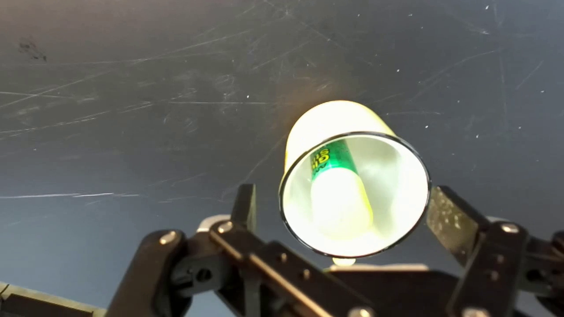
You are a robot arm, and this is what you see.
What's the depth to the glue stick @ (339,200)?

I'd estimate 185 millimeters.

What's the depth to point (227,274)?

I'd estimate 116 millimeters.

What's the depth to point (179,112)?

I'd estimate 270 millimeters.

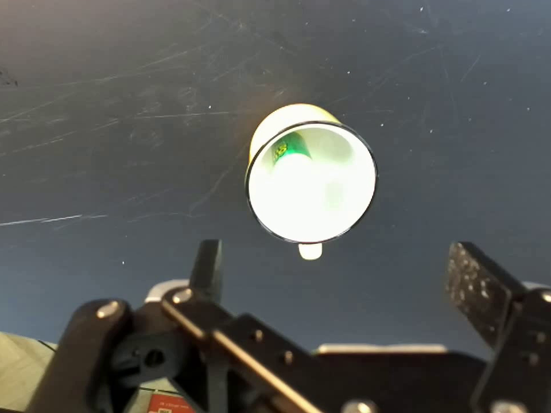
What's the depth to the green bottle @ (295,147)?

I'd estimate 297 millimeters.

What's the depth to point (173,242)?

I'd estimate 414 millimeters.

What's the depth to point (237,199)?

I'd estimate 398 millimeters.

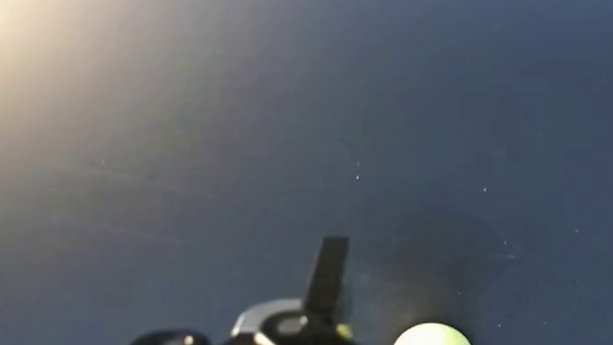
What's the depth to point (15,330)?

I'd estimate 737 millimeters.

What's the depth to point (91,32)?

I'd estimate 619 millimeters.

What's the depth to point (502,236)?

I'd estimate 619 millimeters.

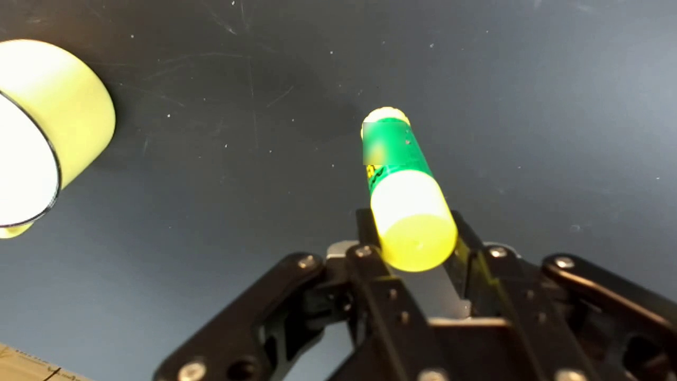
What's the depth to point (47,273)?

I'd estimate 365 millimeters.

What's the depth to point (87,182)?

I'd estimate 315 millimeters.

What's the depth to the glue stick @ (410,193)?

I'd estimate 151 millimeters.

